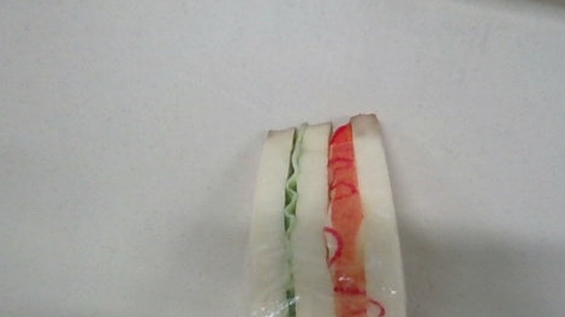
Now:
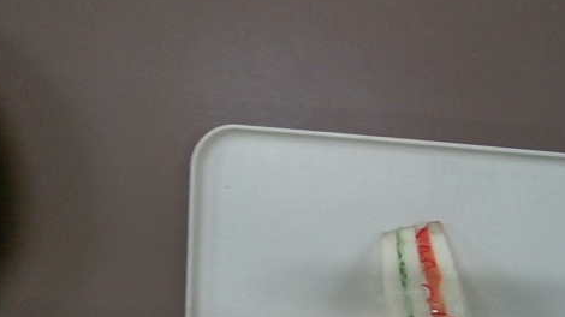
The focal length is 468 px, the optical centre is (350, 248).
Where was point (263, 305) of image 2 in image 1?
[49, 253]
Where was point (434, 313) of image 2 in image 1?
[339, 290]
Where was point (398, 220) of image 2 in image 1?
[301, 111]
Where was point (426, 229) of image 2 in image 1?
[348, 128]
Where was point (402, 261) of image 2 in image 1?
[292, 182]
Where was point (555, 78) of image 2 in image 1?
out of view
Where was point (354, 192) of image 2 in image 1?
[218, 48]
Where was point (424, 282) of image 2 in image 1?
[329, 225]
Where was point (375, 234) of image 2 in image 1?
[256, 135]
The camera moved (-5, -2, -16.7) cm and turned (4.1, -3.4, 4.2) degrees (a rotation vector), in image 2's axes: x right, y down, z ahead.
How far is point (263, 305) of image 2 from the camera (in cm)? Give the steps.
In image 1: (49, 253)
Lens distortion: small
Without the rotation = (49, 253) rotated by (-4.1, 3.4, -4.2) degrees = (88, 306)
Disparity in x = 88 - 263 = -175 px
Pixels from centre = 88 - 350 = -262 px
Depth = (focal length * move right - pixels from centre * move ahead) / disparity = (468 * (-5) - (-262) * (-16.7)) / (-175) = (-2340 - 4375.4) / (-175) = -6715.4 / (-175) = 38.4 cm
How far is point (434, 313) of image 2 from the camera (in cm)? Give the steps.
In image 1: (339, 290)
Lens distortion: small
Without the rotation = (339, 290) rotated by (-4.1, 3.4, -4.2) degrees = (371, 324)
Disparity in x = 371 - 434 = -63 px
Pixels from centre = 371 - 350 = 21 px
Depth = (focal length * move right - pixels from centre * move ahead) / disparity = (468 * (-5) - 21 * (-16.7)) / (-63) = (-2340 - (-350.7)) / (-63) = -1989.3 / (-63) = 31.6 cm
